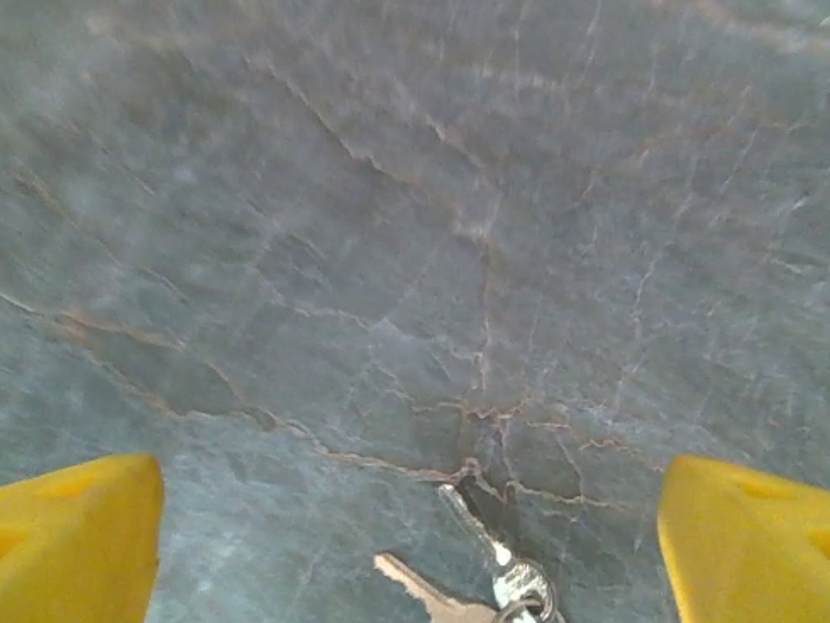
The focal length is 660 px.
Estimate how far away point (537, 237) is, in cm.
19.3
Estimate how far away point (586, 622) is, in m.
0.16
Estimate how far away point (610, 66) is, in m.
0.21
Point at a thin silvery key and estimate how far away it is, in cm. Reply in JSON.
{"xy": [519, 581], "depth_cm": 16.6}
